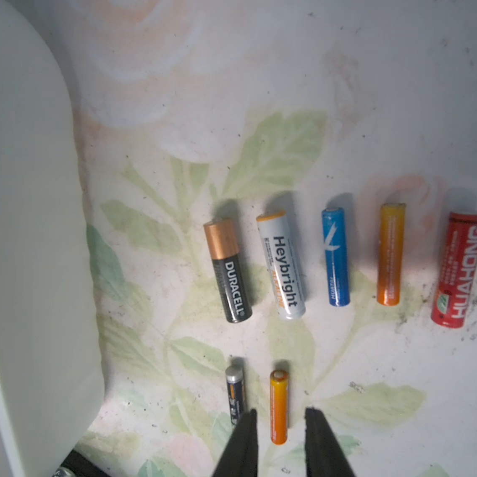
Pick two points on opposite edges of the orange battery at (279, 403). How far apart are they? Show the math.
Actual span ≈ 4.5 cm
Endpoints: (279, 369), (279, 444)
Span in pixels = 444 - 369 = 75 px
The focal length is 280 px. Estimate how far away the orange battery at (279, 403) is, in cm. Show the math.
Distance from the camera = focal length * actual span / span in pixels = 280 * 4.5 / 75 = 16.8 cm
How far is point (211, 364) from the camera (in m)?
0.17
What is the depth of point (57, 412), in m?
0.14
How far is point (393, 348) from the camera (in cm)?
14.8
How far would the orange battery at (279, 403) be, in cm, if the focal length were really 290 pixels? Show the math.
Distance from the camera = focal length * actual span / span in pixels = 290 * 4.5 / 75 = 17.4 cm
